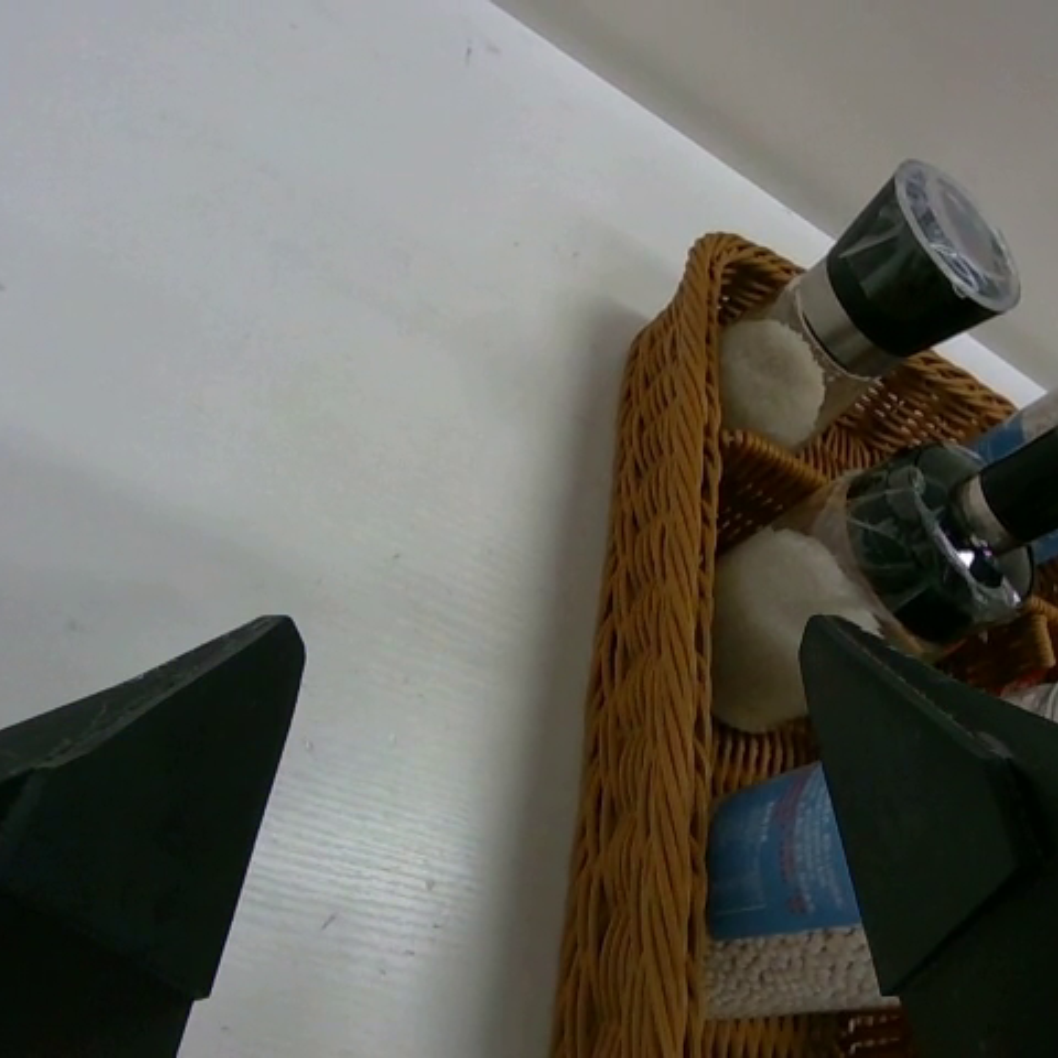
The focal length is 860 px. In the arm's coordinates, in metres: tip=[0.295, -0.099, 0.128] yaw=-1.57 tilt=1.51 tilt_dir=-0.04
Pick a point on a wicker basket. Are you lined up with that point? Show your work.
Wicker basket: at (695, 486)
Where the gripper would land if lowered vertically: (326, 815)
Error right in the image ≈ 0.082 m
Error up in the image ≈ 0.102 m
Image right, in the arm's axes = (cos(yaw), sin(yaw)) = (cos(-1.57), sin(-1.57)) = (0.001, -1.000)
Image up, in the arm's axes = (-sin(yaw), cos(yaw)) = (1.000, 0.001)
Move = error right × image right + error up × image up = 0.082 × (0.001, -1.000) + 0.102 × (1.000, 0.001) = (0.102, -0.082) m
New position = tip + move = (0.295, -0.099) + (0.102, -0.082) = (0.397, -0.181) m
Length of the move = √(0.102² + (-0.082)²) = 0.131 m
Lined up (within 0.02 m)? 0.131 ≥ 0.02, so no
